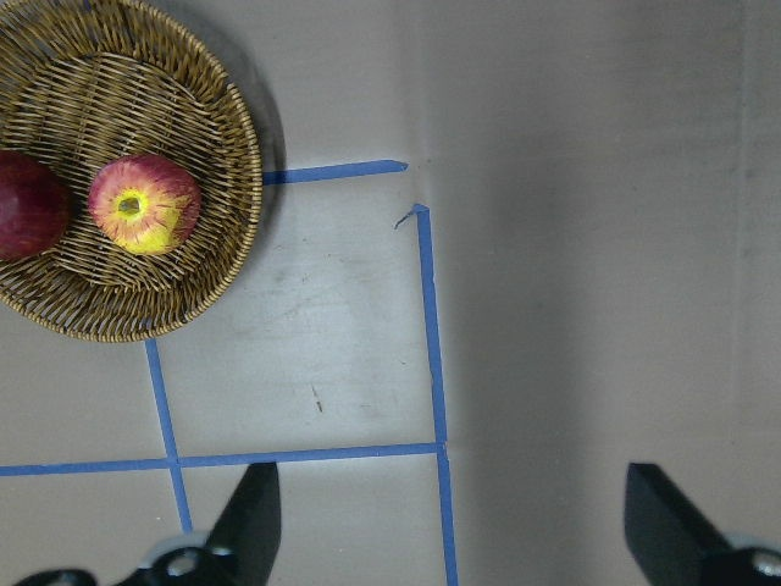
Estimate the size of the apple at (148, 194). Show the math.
Actual size: about 6.5 cm
Edge pixels: (119, 244), (169, 160)
Apparent size = sqrt((169 - 119)^2 + (244 - 160)^2) = 98 px
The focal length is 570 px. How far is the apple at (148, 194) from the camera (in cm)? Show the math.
Distance from the camera = focal length * actual size / apparent size = 570 * 6.5 / 98 = 37.8 cm
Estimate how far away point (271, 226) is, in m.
0.445
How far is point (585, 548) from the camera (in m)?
0.500
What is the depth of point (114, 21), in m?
0.393
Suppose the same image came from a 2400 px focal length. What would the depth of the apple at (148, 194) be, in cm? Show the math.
Distance from the camera = focal length * actual size / apparent size = 2400 * 6.5 / 98 = 159.2 cm
